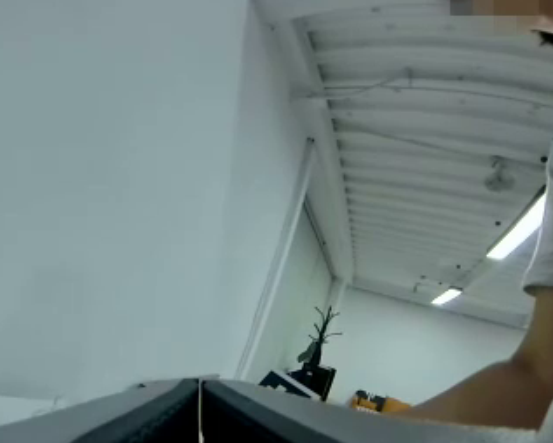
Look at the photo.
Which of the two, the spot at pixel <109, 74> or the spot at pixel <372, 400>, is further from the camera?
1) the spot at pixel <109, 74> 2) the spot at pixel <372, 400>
2
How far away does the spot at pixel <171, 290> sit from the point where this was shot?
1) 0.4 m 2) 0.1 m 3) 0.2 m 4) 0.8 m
4
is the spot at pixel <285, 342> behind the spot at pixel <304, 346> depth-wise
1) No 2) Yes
1
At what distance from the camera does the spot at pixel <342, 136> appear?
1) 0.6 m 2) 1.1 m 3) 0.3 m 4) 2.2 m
4
